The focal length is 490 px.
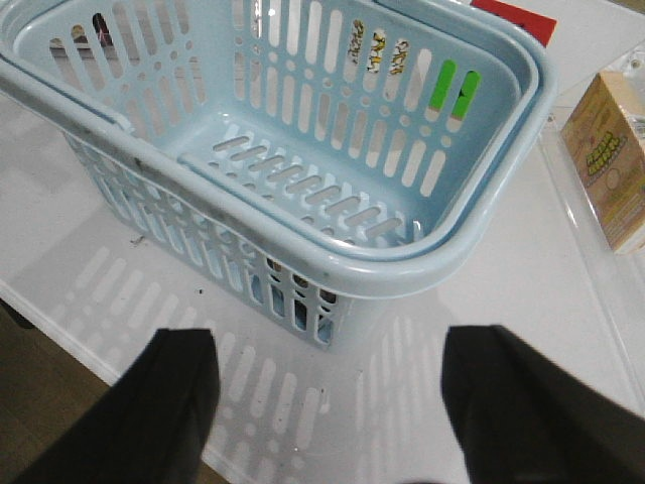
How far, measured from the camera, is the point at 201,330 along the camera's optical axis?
0.381 feet

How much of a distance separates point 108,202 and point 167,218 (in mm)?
93

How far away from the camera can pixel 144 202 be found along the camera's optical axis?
353mm

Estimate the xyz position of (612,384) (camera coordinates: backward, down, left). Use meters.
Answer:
(-0.391, 0.121, -0.229)

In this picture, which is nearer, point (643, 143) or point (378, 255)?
point (378, 255)

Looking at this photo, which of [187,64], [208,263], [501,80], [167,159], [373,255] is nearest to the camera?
[373,255]

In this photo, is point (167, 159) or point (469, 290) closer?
point (167, 159)

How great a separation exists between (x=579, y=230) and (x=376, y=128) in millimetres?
220

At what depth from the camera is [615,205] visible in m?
0.449

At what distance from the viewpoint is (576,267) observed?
452mm

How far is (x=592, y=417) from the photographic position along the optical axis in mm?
75

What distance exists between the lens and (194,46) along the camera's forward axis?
44.4cm

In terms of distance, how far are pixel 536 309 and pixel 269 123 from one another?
0.990ft

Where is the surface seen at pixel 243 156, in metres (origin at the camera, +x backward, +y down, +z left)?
(-0.487, -0.072, 0.075)

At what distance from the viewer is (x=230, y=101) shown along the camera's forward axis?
1.656 ft

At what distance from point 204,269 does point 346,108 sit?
0.610 ft

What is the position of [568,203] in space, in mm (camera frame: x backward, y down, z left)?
(-494, -27, -246)

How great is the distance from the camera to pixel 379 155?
444 millimetres

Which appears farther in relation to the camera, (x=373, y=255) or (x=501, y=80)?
(x=501, y=80)

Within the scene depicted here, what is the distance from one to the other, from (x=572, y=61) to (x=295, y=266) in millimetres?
566

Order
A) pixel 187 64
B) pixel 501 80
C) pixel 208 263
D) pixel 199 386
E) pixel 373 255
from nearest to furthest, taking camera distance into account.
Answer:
pixel 199 386, pixel 373 255, pixel 501 80, pixel 208 263, pixel 187 64

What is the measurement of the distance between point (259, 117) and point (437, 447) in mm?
337

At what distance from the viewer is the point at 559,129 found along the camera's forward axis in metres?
0.539
